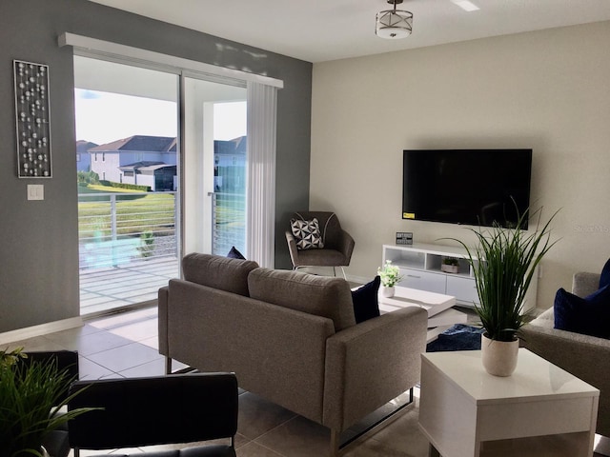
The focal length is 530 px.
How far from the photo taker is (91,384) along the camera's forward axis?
1681mm

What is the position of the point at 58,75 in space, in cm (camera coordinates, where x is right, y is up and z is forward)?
(-198, 123, 424)

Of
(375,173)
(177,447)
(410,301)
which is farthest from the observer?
(375,173)

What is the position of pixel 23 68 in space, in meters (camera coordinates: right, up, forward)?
(-2.14, 1.22, 4.02)

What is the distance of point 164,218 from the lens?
5309 millimetres

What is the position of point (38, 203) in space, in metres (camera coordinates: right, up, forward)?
(-2.12, 0.20, 4.20)

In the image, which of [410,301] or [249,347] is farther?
[410,301]

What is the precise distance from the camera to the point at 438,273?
5.33 metres

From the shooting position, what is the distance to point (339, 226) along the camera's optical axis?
6.45 m

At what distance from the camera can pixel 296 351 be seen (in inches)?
100

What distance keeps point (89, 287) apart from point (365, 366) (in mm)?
3224

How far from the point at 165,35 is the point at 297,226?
97.5 inches

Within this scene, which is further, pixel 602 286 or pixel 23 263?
pixel 23 263

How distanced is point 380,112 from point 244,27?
191 centimetres

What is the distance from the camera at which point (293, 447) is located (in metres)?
2.63

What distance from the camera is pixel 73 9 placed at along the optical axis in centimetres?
429

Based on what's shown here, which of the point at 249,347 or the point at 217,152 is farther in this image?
the point at 217,152

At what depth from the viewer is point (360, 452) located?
2.59 metres

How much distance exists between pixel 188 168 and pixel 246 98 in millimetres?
1163

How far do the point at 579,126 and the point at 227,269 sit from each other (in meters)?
3.64

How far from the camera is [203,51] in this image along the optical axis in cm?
536

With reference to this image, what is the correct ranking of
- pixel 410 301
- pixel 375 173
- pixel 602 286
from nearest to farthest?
pixel 602 286 < pixel 410 301 < pixel 375 173

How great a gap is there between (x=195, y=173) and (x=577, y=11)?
382cm
